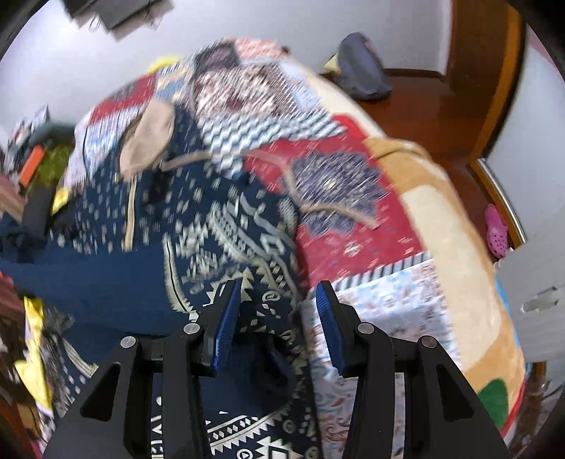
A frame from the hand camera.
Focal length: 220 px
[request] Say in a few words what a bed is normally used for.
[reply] Sleeping or resting
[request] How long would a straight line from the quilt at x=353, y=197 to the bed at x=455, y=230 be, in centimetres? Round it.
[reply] 12
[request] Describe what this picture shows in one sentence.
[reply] A black gripper reaches over a bed with a colourful patchwork cover, where a dark blue patterned garment is spread out.
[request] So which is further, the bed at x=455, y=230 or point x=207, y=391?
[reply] bed at x=455, y=230
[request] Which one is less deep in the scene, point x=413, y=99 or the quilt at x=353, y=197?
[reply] quilt at x=353, y=197
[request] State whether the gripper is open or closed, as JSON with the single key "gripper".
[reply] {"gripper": "open"}
